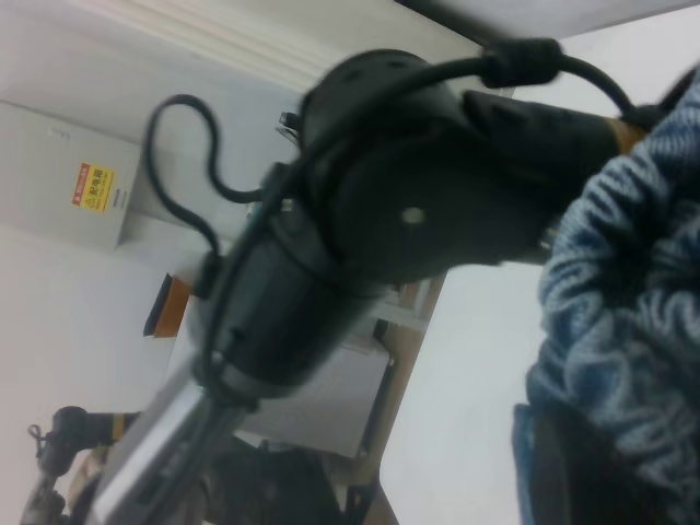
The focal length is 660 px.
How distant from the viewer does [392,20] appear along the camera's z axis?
0.846 meters

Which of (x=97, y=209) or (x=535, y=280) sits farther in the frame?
(x=97, y=209)

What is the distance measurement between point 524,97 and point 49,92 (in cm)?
248.9

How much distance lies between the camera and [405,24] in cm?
85.2

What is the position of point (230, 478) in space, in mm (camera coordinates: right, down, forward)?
(-458, 847, 2701)

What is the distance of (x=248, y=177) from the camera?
303.0cm

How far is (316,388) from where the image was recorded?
126.55 inches

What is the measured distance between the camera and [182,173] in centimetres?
299.0

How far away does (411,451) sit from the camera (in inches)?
32.84

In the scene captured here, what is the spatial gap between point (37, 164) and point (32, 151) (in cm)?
5.8

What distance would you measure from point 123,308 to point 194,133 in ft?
3.009

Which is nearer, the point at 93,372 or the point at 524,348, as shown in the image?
the point at 524,348

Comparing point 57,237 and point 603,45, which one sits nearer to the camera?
point 603,45

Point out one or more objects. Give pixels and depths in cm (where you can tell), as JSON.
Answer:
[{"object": "ruched waistband", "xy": [629, 273]}, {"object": "yellow label", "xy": [96, 186], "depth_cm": 293.3}]

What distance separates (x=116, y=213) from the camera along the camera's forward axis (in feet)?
9.820

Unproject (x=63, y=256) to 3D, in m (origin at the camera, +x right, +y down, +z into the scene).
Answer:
(-1.273, -0.057, 3.052)

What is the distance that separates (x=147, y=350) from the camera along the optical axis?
129.29 inches

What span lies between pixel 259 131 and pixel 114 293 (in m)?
1.035
